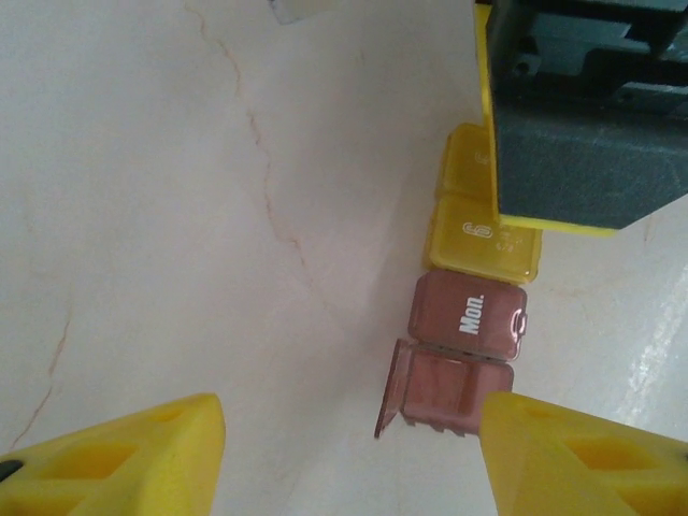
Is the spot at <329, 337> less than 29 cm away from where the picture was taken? yes
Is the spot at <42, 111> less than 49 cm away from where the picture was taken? yes
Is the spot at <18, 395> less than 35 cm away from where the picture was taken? yes
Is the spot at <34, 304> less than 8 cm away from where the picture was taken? no
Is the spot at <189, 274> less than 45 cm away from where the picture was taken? yes
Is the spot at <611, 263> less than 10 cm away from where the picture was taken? no
